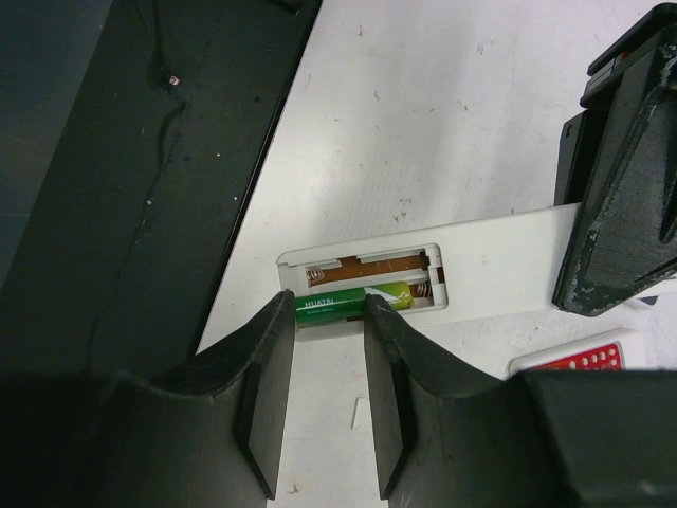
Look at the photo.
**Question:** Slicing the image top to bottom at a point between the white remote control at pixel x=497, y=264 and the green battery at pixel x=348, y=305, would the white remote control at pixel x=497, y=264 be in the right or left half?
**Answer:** right

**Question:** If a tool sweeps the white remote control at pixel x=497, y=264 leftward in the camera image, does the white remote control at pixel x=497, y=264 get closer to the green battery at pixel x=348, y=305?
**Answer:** yes

